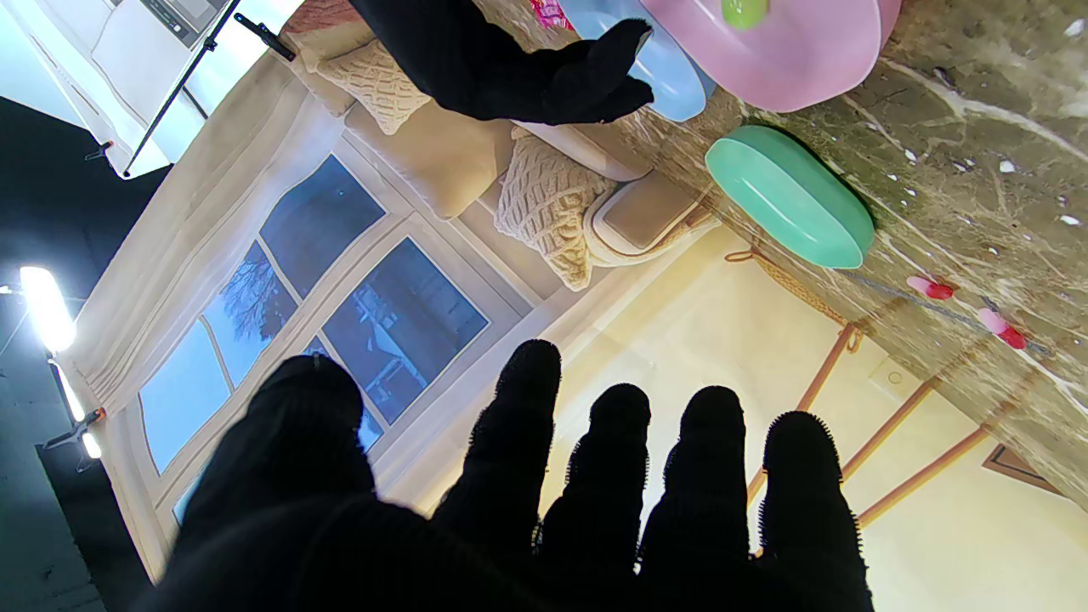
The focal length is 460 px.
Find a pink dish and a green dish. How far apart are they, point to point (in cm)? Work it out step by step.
Pink dish: pixel (799, 60), depth ≈ 20.4 cm
Green dish: pixel (768, 172), depth ≈ 30.6 cm
Offset in the image plane ≈ 3.9 cm
Depth offset = 30.6 - 20.4 = 10.2 cm
Straight-line distance = √(offset in the image plane² + depth offset²) = √(3.9² + 10.2²) = 10.9 cm
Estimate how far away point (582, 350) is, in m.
0.600
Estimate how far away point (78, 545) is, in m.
1.936
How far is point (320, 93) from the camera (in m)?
0.849
